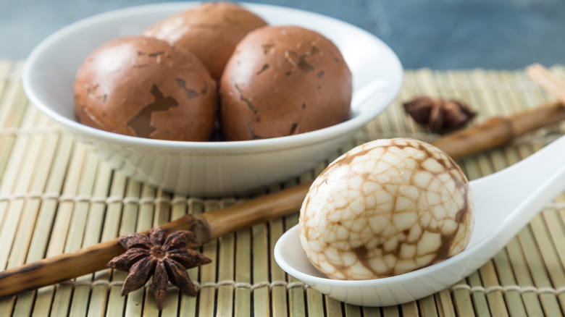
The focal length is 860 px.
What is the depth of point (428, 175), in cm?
24.2
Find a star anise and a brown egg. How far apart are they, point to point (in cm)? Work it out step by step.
Star anise: pixel (158, 262), depth ≈ 26.0 cm
Brown egg: pixel (145, 91), depth ≈ 27.6 cm
Difference across the image ≈ 5.4 cm
Depth difference = 27.6 − 26.0 = 1.6 cm
Straight-line distance = √(difference across the image² + depth difference²) = √(5.4² + 1.6²) = 5.6 cm
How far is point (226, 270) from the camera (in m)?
0.274
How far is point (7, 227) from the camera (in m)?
0.287
